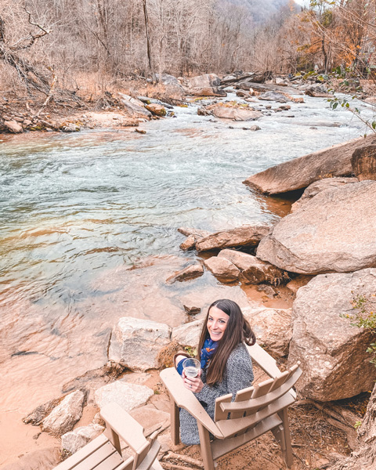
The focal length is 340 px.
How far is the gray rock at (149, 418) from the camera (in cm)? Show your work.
Edges: (144, 405), (162, 431)
Physical span ≈ 27.1 cm
Span in pixels = √((162 - 144)² + (431 - 405)²) = 32 px
Distance from the camera = focal length × physical span / span in pixels = 340 × 27.1 / 32 = 287.9 cm
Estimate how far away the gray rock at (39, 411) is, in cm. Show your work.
Edges: (28, 423), (58, 398)
Physical span ≈ 36.1 cm
Span in pixels = √((58 - 28)² + (423 - 398)²) = 39 px
Distance from the camera = focal length × physical span / span in pixels = 340 × 36.1 / 39 = 314.7 cm
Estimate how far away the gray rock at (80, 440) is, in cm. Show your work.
Edges: (62, 449), (98, 424)
Physical span ≈ 34.9 cm
Span in pixels = √((98 - 62)² + (449 - 424)²) = 44 px
Distance from the camera = focal length × physical span / span in pixels = 340 × 34.9 / 44 = 269.7 cm
